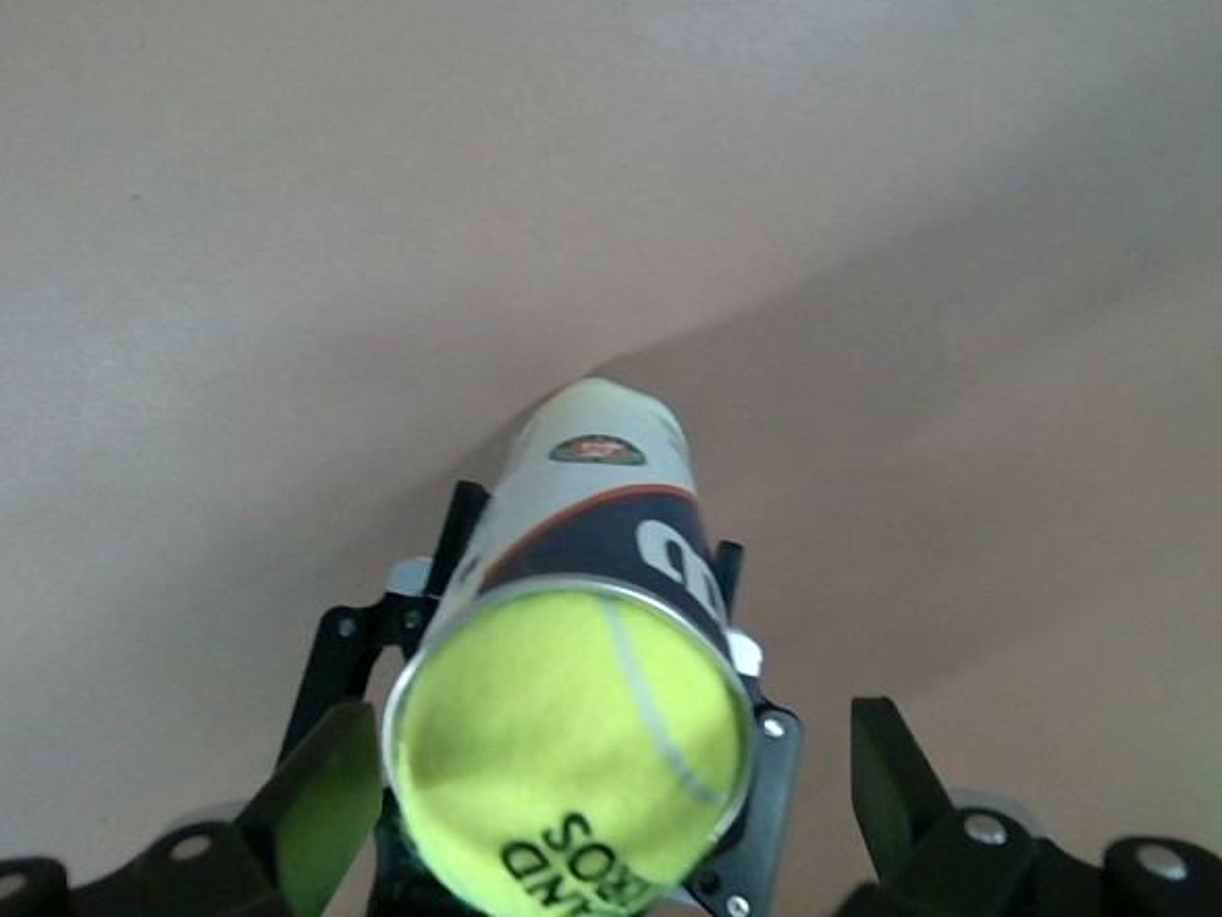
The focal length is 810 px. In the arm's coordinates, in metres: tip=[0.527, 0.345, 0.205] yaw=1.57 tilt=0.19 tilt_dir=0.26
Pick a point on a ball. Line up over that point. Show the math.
Ball: at (572, 751)
Going straight down, the gripper lands at: (616, 714)
Gap right in the picture ≈ -0.008 m
Gap up in the picture ≈ 0.004 m
Picture right, in the arm's axes = (cos(yaw), sin(yaw)) = (cos(1.57), sin(1.57)) = (0.001, 1.000)
Picture up, in the arm's axes = (-sin(yaw), cos(yaw)) = (-1.000, 0.001)
Move = gap right · picture right + gap up · picture up = -0.008 · (0.001, 1.000) + 0.004 · (-1.000, 0.001) = (-0.004, -0.008) m
Target = tip + move = (0.527, 0.345) + (-0.004, -0.008) = (0.523, 0.337) m
Length of the move = √((-0.004)² + (-0.008)²) = 0.009 m
Lined up already (within 0.02 m)? 0.009 < 0.02, so yes
